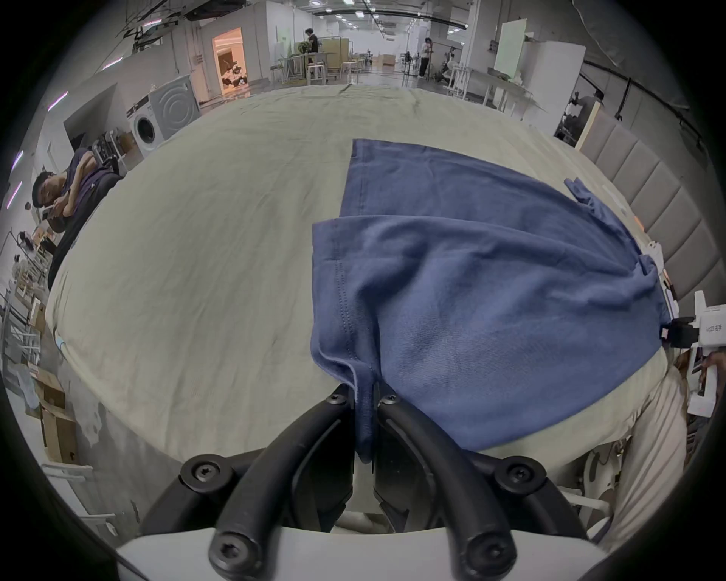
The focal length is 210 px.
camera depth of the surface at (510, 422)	103 mm
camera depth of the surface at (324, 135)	275 mm
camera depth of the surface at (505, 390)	111 mm
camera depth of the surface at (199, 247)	163 mm
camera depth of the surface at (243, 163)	236 mm
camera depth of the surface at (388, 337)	127 mm
